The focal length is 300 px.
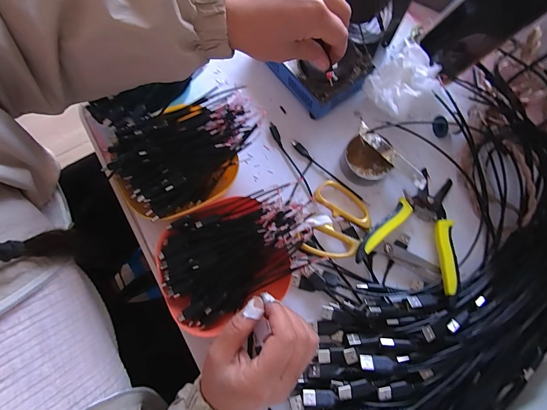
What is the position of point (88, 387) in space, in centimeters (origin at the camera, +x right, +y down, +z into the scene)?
(-15.1, 14.9, 24.6)

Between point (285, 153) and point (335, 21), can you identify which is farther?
point (285, 153)

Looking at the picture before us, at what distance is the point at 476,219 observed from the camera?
1.219 ft

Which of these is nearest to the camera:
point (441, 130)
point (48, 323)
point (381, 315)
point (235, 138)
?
point (48, 323)

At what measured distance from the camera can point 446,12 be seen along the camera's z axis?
15.69 inches

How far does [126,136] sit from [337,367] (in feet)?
1.15

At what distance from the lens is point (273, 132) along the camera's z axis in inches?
15.83

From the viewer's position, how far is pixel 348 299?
347 mm

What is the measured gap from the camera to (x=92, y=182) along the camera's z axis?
0.48m

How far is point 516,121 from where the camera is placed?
35.8 cm

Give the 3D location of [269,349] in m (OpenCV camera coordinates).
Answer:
(-0.003, 0.115, 0.241)

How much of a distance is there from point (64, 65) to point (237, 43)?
0.499 feet

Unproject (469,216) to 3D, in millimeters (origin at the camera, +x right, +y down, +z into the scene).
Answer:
(243, 15, 374)

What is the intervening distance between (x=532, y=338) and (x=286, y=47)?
0.39m

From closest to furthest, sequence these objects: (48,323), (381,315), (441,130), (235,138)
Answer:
(48,323)
(381,315)
(235,138)
(441,130)

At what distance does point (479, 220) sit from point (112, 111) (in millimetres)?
470

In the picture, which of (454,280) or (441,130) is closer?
(454,280)

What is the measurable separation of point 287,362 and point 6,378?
19.3 cm

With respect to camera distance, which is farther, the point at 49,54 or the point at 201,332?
the point at 201,332

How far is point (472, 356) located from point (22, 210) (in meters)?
0.45

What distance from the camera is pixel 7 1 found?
222 millimetres

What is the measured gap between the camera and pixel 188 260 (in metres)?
0.32

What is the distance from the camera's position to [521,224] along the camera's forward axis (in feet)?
1.12
